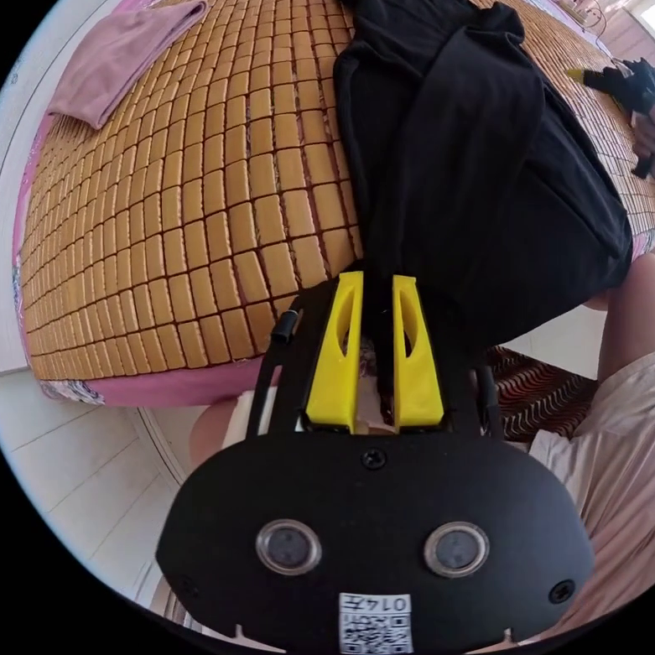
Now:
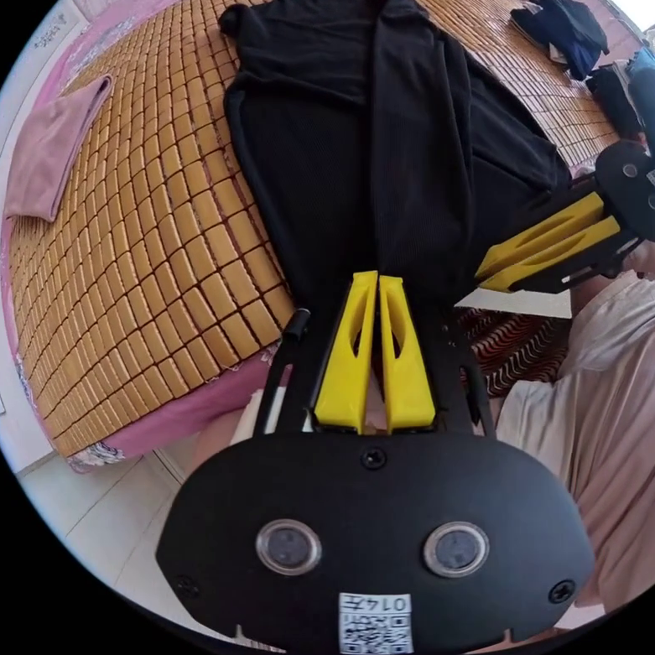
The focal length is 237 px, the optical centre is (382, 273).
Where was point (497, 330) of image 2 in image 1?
[520, 374]
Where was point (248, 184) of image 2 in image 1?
[346, 157]
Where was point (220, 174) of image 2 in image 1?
[315, 135]
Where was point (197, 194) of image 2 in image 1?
[283, 148]
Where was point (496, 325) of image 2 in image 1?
[520, 369]
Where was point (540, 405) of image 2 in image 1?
[562, 457]
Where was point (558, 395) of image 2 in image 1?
[579, 451]
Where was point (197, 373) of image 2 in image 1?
[225, 348]
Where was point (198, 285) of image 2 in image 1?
[258, 250]
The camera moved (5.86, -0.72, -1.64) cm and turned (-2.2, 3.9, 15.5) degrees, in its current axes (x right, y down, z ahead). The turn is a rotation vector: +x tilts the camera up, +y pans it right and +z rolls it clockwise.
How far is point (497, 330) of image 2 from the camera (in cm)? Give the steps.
In image 1: (520, 374)
Lens distortion: too large to triangulate
Depth by eye: about 45.8 cm
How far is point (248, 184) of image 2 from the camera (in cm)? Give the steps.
In image 1: (346, 157)
Lens distortion: too large to triangulate
Depth by eye: about 19.6 cm
